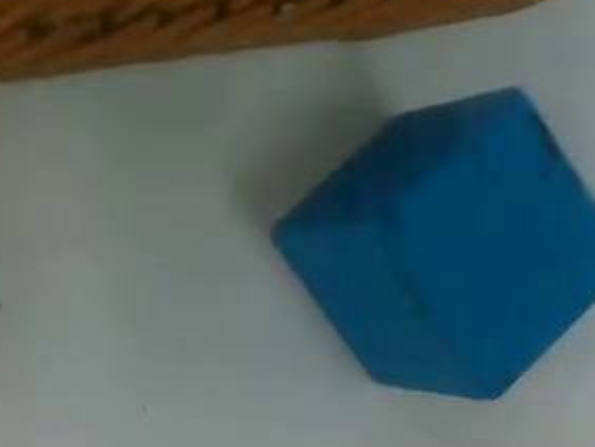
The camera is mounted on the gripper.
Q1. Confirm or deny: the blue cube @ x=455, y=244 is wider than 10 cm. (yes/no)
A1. no

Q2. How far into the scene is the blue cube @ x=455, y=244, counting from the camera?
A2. The range from the camera to the blue cube @ x=455, y=244 is 26.8 cm.

